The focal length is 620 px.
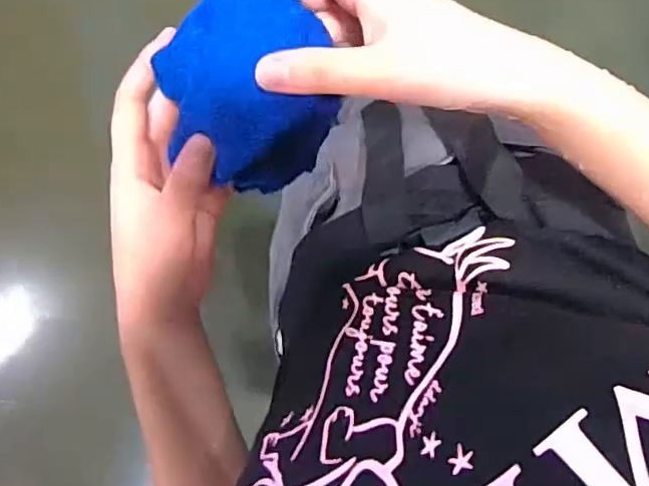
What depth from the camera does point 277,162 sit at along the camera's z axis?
10.82 inches

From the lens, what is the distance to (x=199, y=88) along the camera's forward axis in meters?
0.26

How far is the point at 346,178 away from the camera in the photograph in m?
0.48

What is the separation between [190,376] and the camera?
1.118ft

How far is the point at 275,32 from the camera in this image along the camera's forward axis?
24.5 cm

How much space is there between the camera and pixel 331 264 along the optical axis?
1.299 ft

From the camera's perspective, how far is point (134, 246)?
297 millimetres

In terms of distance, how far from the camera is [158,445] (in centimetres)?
34.9

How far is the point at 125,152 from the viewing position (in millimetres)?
290
